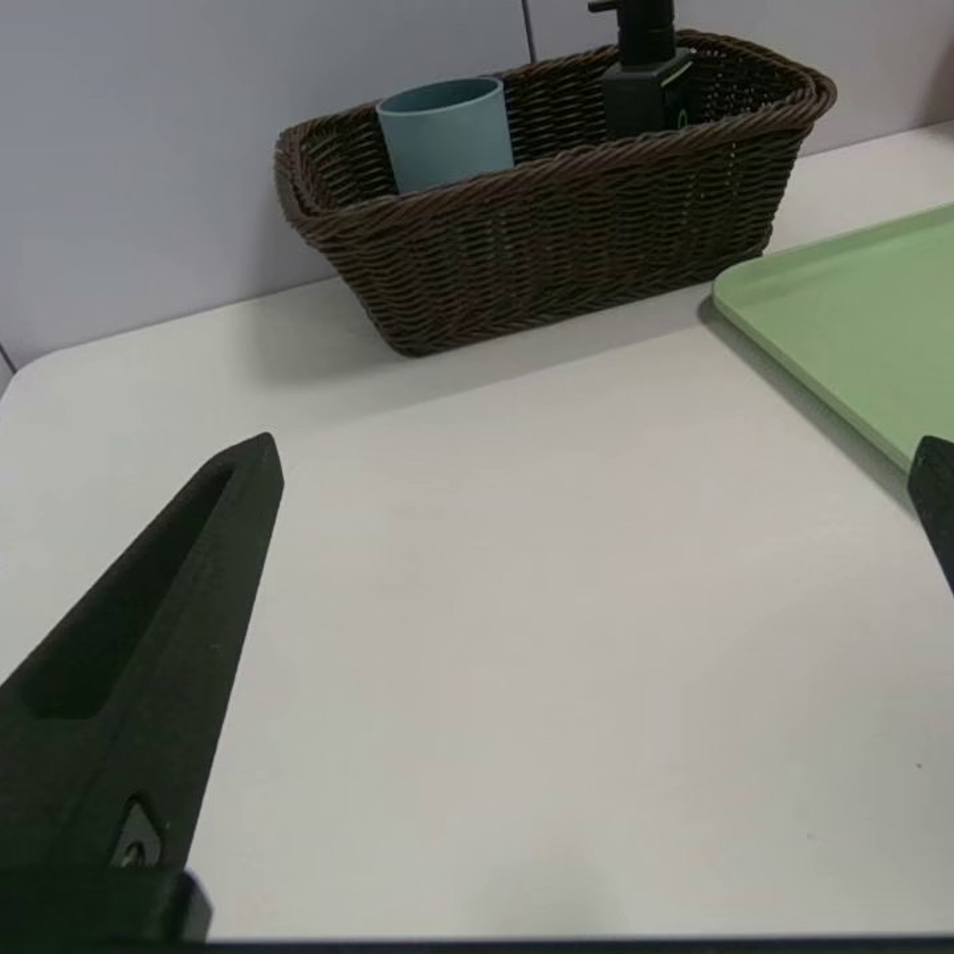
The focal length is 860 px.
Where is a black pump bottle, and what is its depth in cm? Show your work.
Pixel: (645, 92)
Edge pixels: (609, 69), (691, 56)
Span in the image = √((691 - 609)² + (69 - 56)²) = 83 px
Physical span ≈ 4.8 cm
Distance = focal length · physical span / span in the image = 860 · 4.8 / 83 = 49.7 cm
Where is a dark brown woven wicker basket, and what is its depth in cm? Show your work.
Pixel: (558, 225)
Edge pixels: (315, 249), (812, 127)
Span in the image = √((812 - 315)² + (249 - 127)²) = 512 px
Physical span ≈ 26.0 cm
Distance = focal length · physical span / span in the image = 860 · 26.0 / 512 = 43.7 cm
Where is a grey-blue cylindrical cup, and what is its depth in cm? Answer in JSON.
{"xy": [447, 137], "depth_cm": 45.1}
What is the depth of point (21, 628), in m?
0.365
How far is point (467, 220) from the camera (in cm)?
42.5
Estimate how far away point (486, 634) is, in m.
0.314
